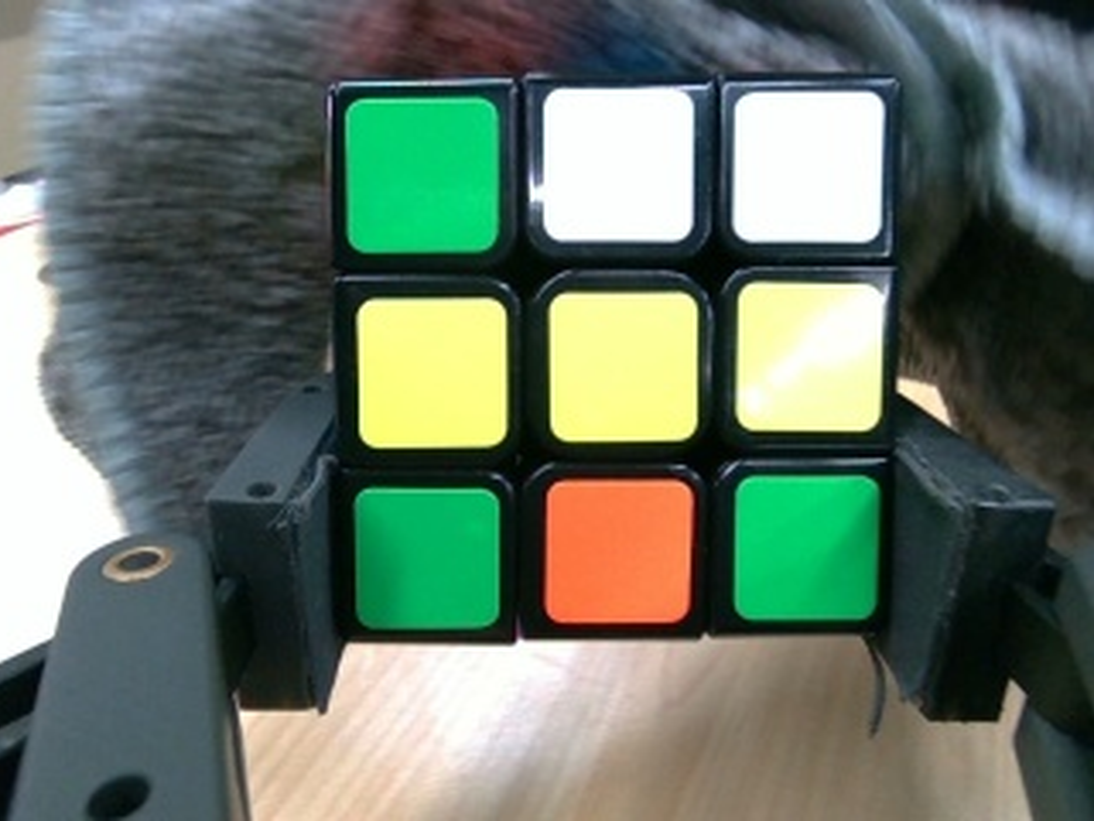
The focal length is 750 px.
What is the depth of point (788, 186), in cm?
8.1
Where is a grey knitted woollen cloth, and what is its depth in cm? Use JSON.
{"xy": [1017, 128], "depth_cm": 11.8}
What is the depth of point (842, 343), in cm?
8.3
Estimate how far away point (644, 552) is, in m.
0.086
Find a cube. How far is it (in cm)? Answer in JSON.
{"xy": [620, 131], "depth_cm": 8.0}
